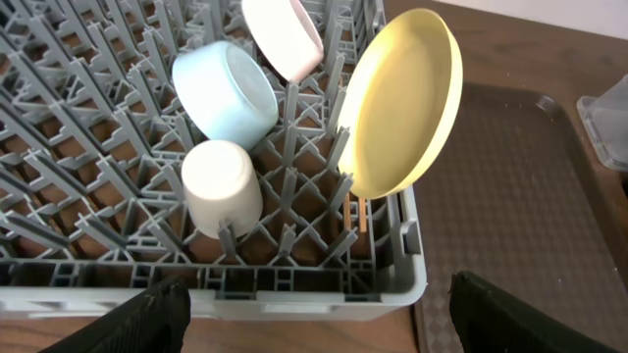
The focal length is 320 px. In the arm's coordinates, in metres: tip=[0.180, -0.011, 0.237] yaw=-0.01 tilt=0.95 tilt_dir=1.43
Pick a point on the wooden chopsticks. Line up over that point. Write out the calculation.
Wooden chopsticks: pixel (362, 213)
Where the gripper would land: (269, 327)
Error right in the picture ≈ 0.097 m
Error up in the picture ≈ 0.120 m
Picture right, in the arm's axes = (cos(yaw), sin(yaw)) = (cos(-0.01), sin(-0.01)) = (1.000, -0.010)
Picture up, in the arm's axes = (-sin(yaw), cos(yaw)) = (0.010, 1.000)
Move = error right * picture right + error up * picture up = 0.097 * (1.000, -0.010) + 0.120 * (0.010, 1.000) = (0.098, 0.119) m
Target = tip + move = (0.180, -0.011) + (0.098, 0.119) = (0.278, 0.108) m
Length of the move = sqrt(0.098^2 + 0.119^2) = 0.154 m
Lined up before the move (within 0.02 m)? 0.154 >= 0.02, so no
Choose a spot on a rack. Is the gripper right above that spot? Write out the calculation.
Rack: pixel (293, 282)
Where the gripper would land: (269, 327)
Error right in the picture ≈ 0.023 m
Error up in the picture ≈ 0.042 m
Picture right, in the arm's axes = (cos(yaw), sin(yaw)) = (cos(-0.01), sin(-0.01)) = (1.000, -0.010)
Picture up, in the arm's axes = (-sin(yaw), cos(yaw)) = (0.010, 1.000)
Move = error right * picture right + error up * picture up = 0.023 * (1.000, -0.010) + 0.042 * (0.010, 1.000) = (0.023, 0.042) m
Target = tip + move = (0.180, -0.011) + (0.023, 0.042) = (0.203, 0.031) m
Length of the move = sqrt(0.023^2 + 0.042^2) = 0.048 m
Lined up (within 0.02 m)? 0.048 >= 0.02, so no
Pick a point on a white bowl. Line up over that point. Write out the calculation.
White bowl: pixel (285, 36)
Where the gripper would land: (269, 327)
Error right in the picture ≈ -0.009 m (measured in the arm's xy plane; from this camera angle, the point appears right of the landing spot)
Error up in the picture ≈ 0.291 m
Picture right, in the arm's axes = (cos(yaw), sin(yaw)) = (cos(-0.01), sin(-0.01)) = (1.000, -0.010)
Picture up, in the arm's axes = (-sin(yaw), cos(yaw)) = (0.010, 1.000)
Move = error right * picture right + error up * picture up = -0.009 * (1.000, -0.010) + 0.291 * (0.010, 1.000) = (-0.006, 0.291) m
Target = tip + move = (0.180, -0.011) + (-0.006, 0.291) = (0.174, 0.280) m
Length of the move = sqrt((-0.006)^2 + 0.291^2) = 0.291 m
Lined up before the move (within 0.02 m)? 0.291 >= 0.02, so no
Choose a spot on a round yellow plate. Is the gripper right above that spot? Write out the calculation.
Round yellow plate: pixel (402, 103)
Where the gripper would land: (269, 327)
Error right in the picture ≈ 0.115 m
Error up in the picture ≈ 0.205 m
Picture right, in the arm's axes = (cos(yaw), sin(yaw)) = (cos(-0.01), sin(-0.01)) = (1.000, -0.010)
Picture up, in the arm's axes = (-sin(yaw), cos(yaw)) = (0.010, 1.000)
Move = error right * picture right + error up * picture up = 0.115 * (1.000, -0.010) + 0.205 * (0.010, 1.000) = (0.117, 0.204) m
Target = tip + move = (0.180, -0.011) + (0.117, 0.204) = (0.297, 0.193) m
Length of the move = sqrt(0.117^2 + 0.204^2) = 0.235 m
Lined up (within 0.02 m)? 0.235 >= 0.02, so no
